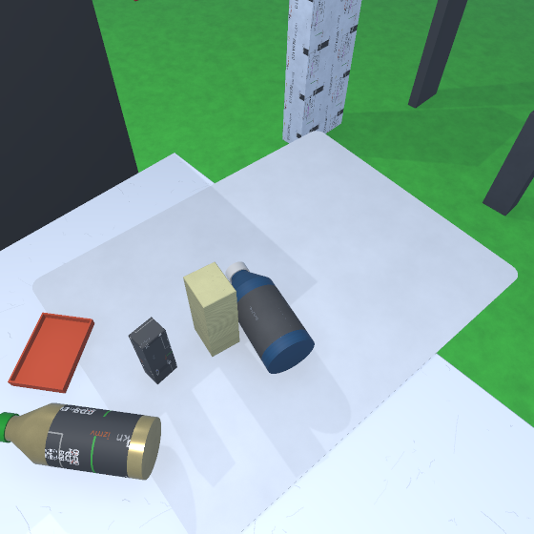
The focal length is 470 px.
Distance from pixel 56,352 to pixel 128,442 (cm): 18.8
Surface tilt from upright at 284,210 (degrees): 90
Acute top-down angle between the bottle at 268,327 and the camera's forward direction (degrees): 30
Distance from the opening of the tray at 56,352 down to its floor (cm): 0.9
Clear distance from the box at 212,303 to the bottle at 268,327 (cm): 0.5
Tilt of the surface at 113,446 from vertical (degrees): 69
